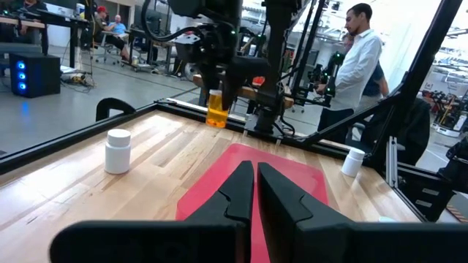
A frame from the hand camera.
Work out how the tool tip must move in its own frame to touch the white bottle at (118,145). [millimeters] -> left: 207 mm / down: 97 mm / forward: 265 mm
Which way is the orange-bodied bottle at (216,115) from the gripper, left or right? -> left
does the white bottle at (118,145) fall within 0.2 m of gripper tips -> no
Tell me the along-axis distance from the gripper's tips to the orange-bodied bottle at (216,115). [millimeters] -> 343 mm
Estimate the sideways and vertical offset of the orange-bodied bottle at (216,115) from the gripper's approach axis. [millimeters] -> left: 48 mm / down: 67 mm
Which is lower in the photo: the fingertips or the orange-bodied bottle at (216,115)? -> the fingertips
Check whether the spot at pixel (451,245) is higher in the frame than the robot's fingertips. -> no
